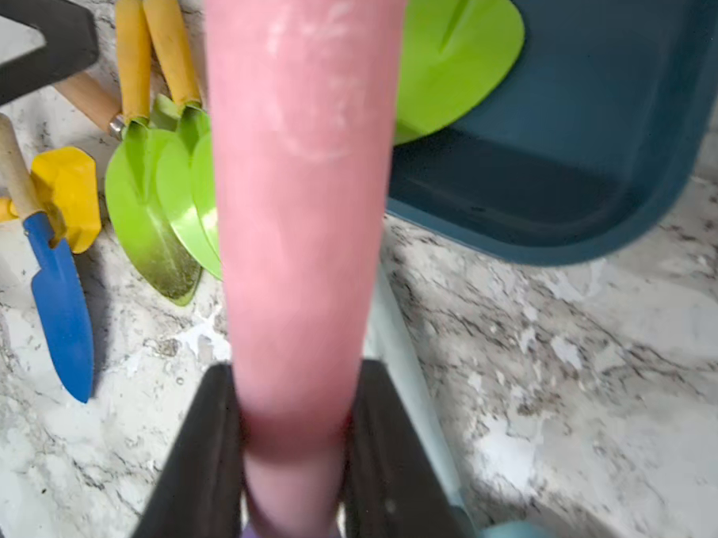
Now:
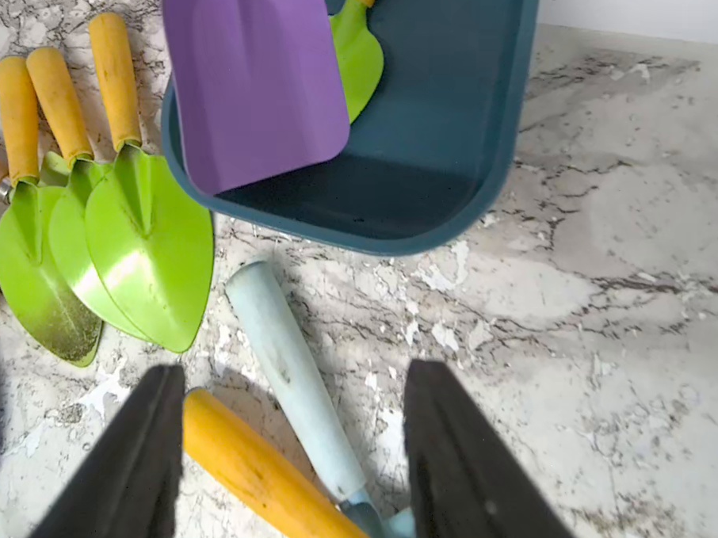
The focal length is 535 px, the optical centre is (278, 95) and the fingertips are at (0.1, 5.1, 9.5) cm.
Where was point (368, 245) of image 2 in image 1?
[489, 244]
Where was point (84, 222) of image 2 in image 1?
[189, 168]
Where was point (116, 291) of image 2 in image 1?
[215, 240]
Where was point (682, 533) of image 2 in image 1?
out of view
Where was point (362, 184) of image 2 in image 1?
[485, 170]
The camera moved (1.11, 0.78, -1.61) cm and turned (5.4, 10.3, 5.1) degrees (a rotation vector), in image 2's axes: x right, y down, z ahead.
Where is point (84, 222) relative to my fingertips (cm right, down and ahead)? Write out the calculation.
In image 1: (189, 168)
Lens distortion: small, but non-square pixels can throw off triangulation
Depth by eye ≈ 30.8 cm
Right of the camera ≈ -11.2 cm
Down from the camera ≈ 6.8 cm
From the fingertips = (right, down, depth) − fingertips = (-11.2, 6.8, 30.8) − (0.1, 5.1, 9.5) = (-11.3, 1.7, 21.3) cm
Between the fingers? no
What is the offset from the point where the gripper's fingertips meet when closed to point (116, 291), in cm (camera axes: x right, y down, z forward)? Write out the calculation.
In image 1: (215, 240)
Lens distortion: small, but non-square pixels can throw off triangulation
Depth by eye ≈ 29.5 cm
Right of the camera ≈ -8.9 cm
Down from the camera ≈ 10.1 cm
From the fingertips = (right, down, depth) − fingertips = (-8.9, 10.1, 29.5) − (0.1, 5.1, 9.5) = (-9.0, 5.0, 20.0) cm
Between the fingers? no
